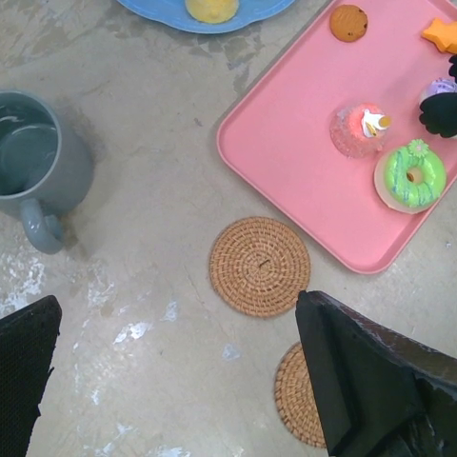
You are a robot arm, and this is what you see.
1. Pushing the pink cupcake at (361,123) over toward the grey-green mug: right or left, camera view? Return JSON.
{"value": "left"}
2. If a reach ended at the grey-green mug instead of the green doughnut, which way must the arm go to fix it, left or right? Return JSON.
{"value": "right"}
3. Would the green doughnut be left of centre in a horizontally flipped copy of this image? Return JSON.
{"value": "yes"}
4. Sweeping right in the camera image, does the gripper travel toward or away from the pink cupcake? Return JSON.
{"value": "toward"}
